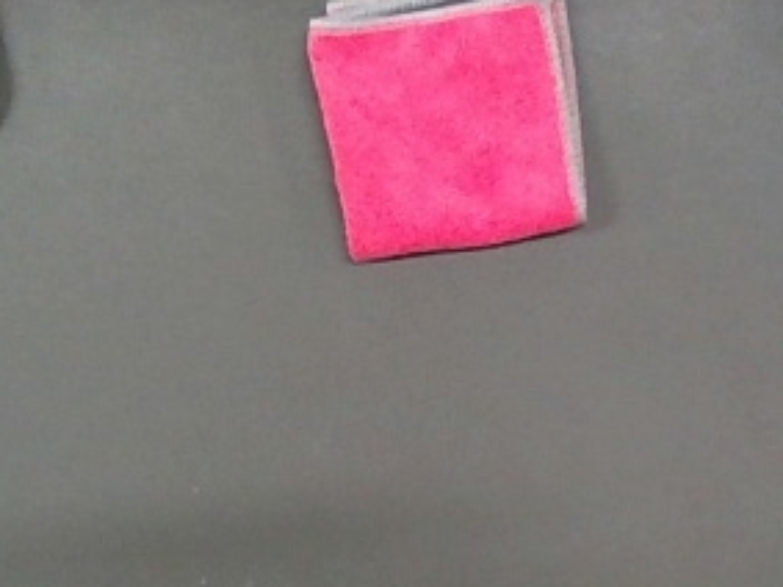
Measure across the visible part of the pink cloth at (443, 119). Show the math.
Real size ≈ 12.1 cm
Opposite edges: (327, 138), (573, 99)
Apparent size = √((573 - 327)² + (138 - 99)²) = 249 px
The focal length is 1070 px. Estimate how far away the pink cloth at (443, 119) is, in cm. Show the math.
Depth = focal length · real size / apparent size = 1070 · 12.1 / 249 = 52.0 cm
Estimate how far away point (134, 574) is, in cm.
59.4
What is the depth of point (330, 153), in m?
0.541
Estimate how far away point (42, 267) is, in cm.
55.6
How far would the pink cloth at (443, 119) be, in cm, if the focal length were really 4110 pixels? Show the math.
Depth = focal length · real size / apparent size = 4110 · 12.1 / 249 = 199.7 cm
